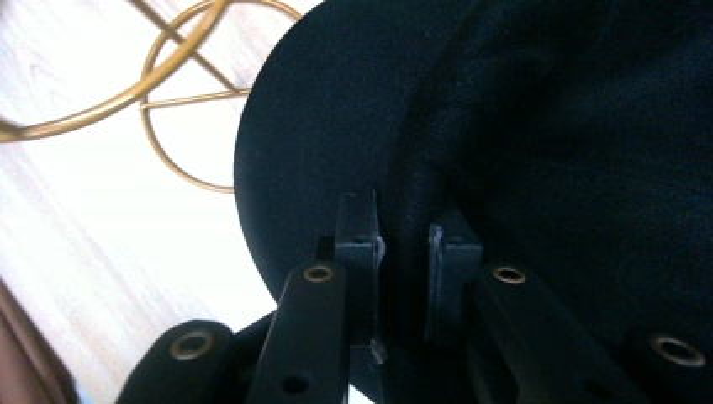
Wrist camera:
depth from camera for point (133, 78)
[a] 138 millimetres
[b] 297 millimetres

b

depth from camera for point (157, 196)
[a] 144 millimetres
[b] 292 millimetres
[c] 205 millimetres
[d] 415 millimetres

b

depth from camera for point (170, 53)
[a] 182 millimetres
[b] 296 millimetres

b

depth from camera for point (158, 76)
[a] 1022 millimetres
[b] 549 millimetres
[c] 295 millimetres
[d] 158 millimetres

c

